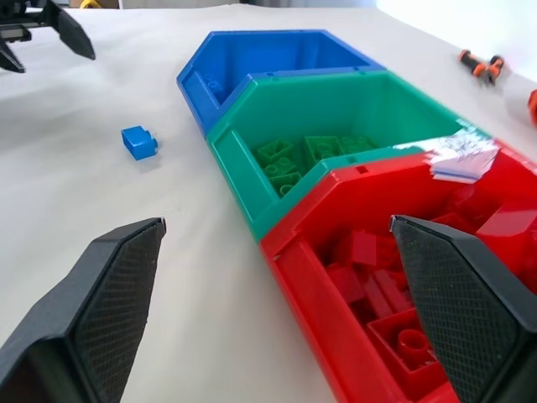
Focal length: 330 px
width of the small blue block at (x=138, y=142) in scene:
2.5 centimeters.
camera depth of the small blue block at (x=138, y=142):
29.8 centimeters.
